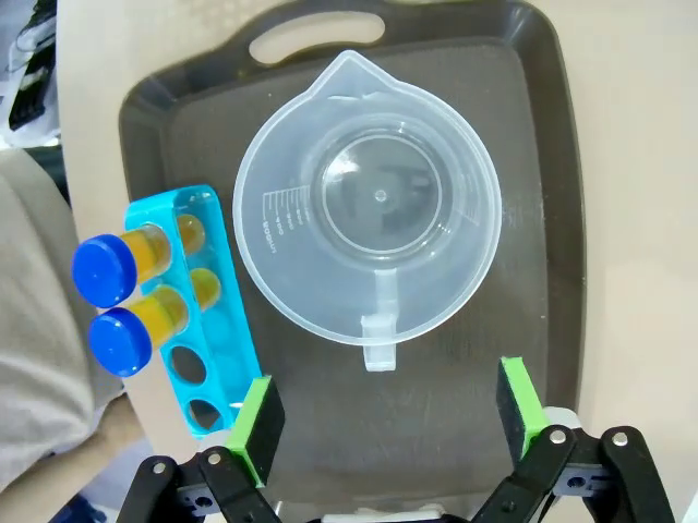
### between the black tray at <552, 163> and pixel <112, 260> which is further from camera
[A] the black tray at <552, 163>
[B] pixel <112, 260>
[A] the black tray at <552, 163>

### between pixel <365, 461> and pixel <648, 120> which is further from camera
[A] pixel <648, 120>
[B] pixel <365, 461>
[B] pixel <365, 461>

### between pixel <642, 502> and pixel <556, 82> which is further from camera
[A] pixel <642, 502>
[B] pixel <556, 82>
[B] pixel <556, 82>

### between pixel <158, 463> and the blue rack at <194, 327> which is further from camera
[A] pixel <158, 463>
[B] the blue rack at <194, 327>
[B] the blue rack at <194, 327>

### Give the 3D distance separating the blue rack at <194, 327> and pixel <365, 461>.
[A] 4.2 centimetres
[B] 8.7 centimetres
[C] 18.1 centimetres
[C] 18.1 centimetres

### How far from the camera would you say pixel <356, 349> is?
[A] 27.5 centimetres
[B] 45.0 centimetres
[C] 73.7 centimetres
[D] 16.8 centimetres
[A] 27.5 centimetres

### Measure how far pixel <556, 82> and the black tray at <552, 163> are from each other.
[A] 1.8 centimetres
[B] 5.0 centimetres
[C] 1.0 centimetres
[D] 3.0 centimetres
[B] 5.0 centimetres

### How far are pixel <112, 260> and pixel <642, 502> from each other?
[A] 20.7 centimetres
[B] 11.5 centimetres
[A] 20.7 centimetres

